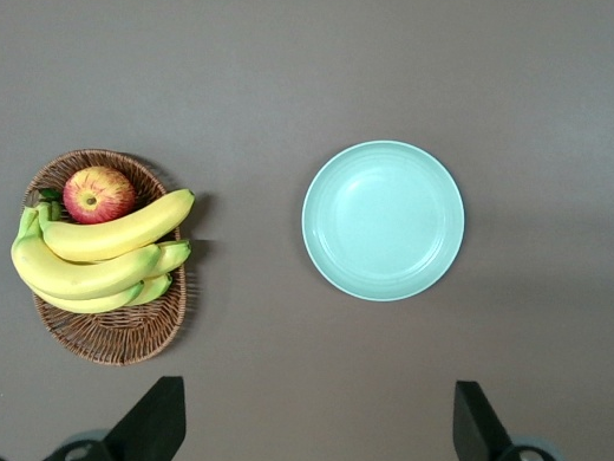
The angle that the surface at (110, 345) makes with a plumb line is 57°.
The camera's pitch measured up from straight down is 11°.
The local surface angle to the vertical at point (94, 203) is 78°.
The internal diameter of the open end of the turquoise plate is 7.4 inches.
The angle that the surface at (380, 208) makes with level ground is 0°.
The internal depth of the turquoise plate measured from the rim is 0.7 inches.
